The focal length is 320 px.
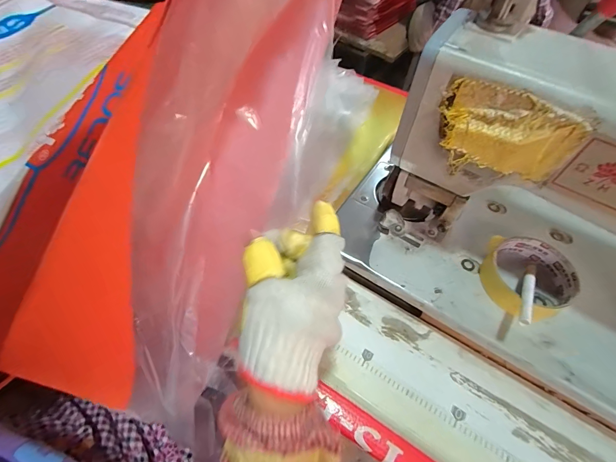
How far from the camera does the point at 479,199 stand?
1.320 ft

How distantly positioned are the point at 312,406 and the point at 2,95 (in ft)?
2.170

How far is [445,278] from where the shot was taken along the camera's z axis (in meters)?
0.341

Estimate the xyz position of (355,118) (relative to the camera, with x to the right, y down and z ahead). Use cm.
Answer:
(7.5, -18.0, 51.3)

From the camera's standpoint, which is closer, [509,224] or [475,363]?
[475,363]

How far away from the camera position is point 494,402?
0.325 metres

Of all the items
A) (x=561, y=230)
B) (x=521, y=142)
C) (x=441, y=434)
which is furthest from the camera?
(x=561, y=230)

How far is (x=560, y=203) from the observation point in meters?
0.241

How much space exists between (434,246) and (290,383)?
0.787 ft

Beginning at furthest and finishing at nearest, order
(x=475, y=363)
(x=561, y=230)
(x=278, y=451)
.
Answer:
1. (x=561, y=230)
2. (x=475, y=363)
3. (x=278, y=451)

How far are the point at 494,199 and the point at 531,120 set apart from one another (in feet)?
0.695

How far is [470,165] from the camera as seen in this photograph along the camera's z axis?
24.6 cm

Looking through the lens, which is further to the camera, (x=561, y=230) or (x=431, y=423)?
(x=561, y=230)

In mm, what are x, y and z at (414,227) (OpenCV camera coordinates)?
(125, -4, 376)

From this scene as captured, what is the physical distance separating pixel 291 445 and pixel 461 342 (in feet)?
0.808

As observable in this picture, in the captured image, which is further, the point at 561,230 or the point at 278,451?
the point at 561,230

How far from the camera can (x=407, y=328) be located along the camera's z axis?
0.364 m

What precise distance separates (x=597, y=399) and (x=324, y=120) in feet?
1.466

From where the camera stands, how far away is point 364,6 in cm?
142.8

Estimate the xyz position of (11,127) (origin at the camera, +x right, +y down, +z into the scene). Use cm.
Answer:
(-43.8, -15.3, 47.4)

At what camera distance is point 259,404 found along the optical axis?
197mm

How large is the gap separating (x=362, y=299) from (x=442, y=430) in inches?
5.76

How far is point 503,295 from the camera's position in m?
0.331
